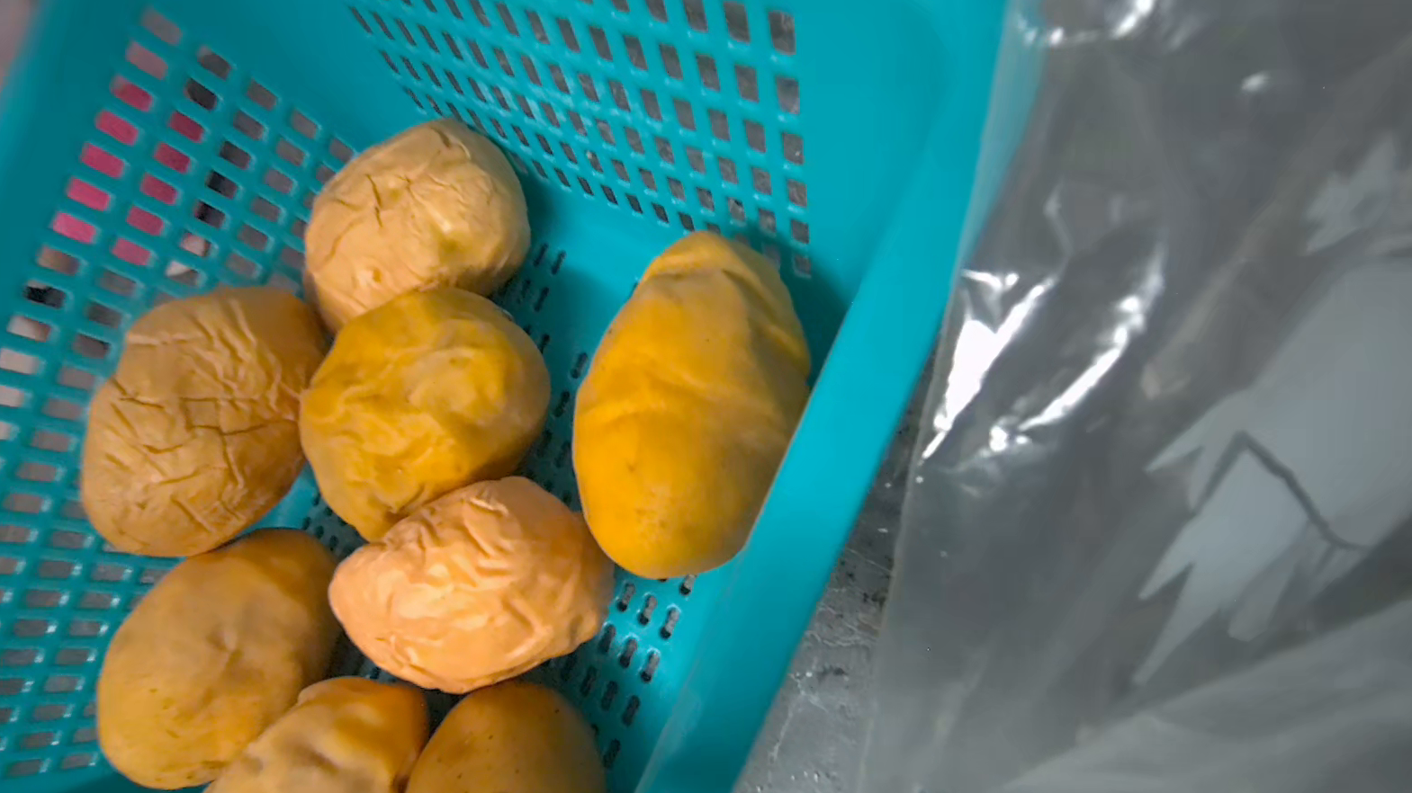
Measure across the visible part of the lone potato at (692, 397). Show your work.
Real size ≈ 8.4 cm
Edge pixels: (620, 566), (756, 252)
Size in the image = √((756 - 620)² + (566 - 252)²) = 342 px
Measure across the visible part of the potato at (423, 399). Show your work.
Real size ≈ 7.6 cm
Edge pixels: (307, 457), (534, 345)
Size in the image = √((534 - 307)² + (457 - 345)²) = 253 px
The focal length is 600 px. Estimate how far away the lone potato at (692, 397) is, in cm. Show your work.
Depth = focal length · real size / size in the image = 600 · 8.4 / 342 = 14.7 cm
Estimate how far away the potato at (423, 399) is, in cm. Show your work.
Depth = focal length · real size / size in the image = 600 · 7.6 / 253 = 18.0 cm
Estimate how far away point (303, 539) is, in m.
0.220
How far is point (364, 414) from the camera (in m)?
0.175
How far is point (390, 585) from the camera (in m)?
0.161
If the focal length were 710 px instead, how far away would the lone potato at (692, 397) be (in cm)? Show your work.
Depth = focal length · real size / size in the image = 710 · 8.4 / 342 = 17.4 cm
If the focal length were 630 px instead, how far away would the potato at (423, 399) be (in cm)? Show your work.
Depth = focal length · real size / size in the image = 630 · 7.6 / 253 = 18.9 cm
